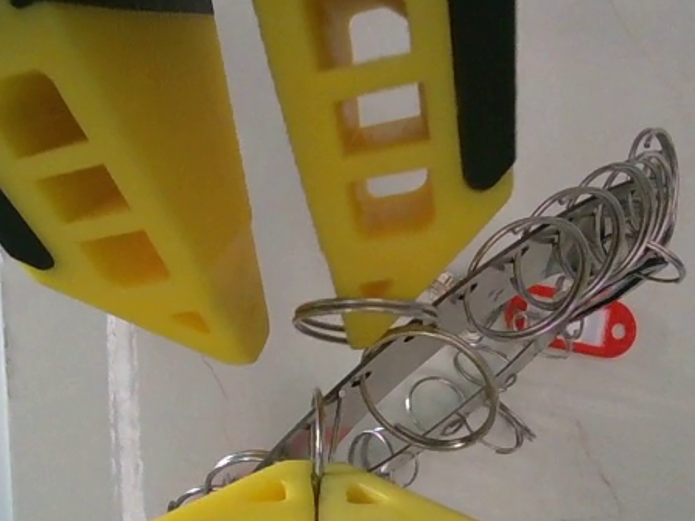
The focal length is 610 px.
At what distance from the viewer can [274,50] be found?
0.065m

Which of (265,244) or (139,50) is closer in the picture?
(139,50)

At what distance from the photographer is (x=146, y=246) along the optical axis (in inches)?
3.71

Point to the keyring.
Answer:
(501, 310)

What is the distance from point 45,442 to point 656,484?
232 mm

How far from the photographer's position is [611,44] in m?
0.245

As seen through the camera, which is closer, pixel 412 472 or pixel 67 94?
pixel 67 94

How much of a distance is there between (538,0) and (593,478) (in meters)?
0.185

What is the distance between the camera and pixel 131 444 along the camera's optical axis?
0.750 ft

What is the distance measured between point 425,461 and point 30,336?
160 millimetres

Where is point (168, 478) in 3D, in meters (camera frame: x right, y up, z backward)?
(-0.068, -0.083, -0.227)

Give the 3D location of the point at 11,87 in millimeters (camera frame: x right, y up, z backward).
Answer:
(-40, 20, -70)

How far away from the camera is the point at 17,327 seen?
232mm

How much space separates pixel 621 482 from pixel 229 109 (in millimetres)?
202

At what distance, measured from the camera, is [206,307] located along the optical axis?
91 millimetres

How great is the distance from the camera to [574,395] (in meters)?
0.232

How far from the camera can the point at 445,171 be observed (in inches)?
2.96
